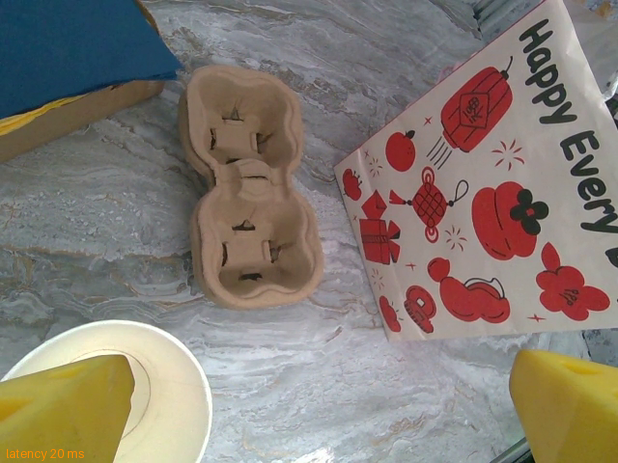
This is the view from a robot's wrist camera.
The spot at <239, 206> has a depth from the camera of 32.4 centimetres.
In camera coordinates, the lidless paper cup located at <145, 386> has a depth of 25.7 centimetres.
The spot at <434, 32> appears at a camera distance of 63.6 centimetres.
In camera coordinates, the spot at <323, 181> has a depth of 43.4 centimetres.
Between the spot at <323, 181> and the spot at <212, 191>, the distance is 16.2 centimetres.
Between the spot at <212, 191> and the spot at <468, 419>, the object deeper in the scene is the spot at <468, 419>.
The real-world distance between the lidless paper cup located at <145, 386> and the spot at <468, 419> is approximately 37.6 centimetres.
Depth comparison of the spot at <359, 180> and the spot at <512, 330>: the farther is the spot at <359, 180>.
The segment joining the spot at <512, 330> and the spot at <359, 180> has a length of 20.4 centimetres.
